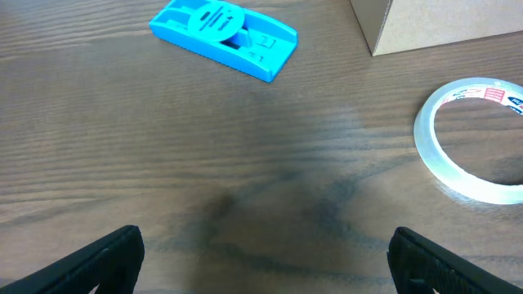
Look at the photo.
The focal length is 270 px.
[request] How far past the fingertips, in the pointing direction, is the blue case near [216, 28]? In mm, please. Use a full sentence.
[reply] Looking down the gripper's axis, the fingertips are behind the blue case near [216, 28] by 188 mm.
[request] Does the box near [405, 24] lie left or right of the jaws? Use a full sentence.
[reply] The side of the gripper that the box near [405, 24] is on is the right.
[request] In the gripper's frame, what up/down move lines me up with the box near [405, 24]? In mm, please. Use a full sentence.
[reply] The up/down offset of the box near [405, 24] from the tool axis, in the gripper's frame, is 67 mm up.
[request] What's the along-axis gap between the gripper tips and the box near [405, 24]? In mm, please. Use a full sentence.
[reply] To be level with the box near [405, 24], the gripper must still advance 164 mm.
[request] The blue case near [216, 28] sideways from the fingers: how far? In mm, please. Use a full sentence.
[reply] I need to move sideways to line up with the blue case near [216, 28], and the move is 41 mm to the left.
